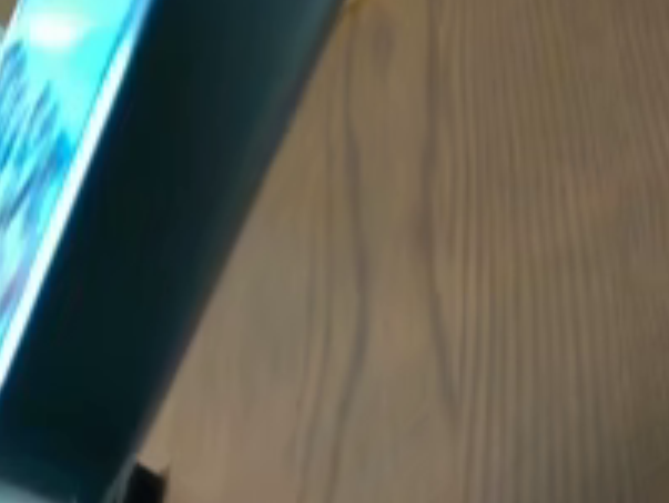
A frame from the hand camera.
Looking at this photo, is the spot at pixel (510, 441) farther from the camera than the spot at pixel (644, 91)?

No

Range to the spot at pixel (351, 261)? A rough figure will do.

Approximately 58 cm

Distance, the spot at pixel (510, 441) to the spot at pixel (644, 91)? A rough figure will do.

Approximately 16 cm

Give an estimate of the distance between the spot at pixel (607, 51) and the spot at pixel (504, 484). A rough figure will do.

Approximately 22 cm

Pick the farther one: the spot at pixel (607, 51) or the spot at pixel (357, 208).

The spot at pixel (357, 208)

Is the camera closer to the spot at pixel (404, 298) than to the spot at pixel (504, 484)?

No

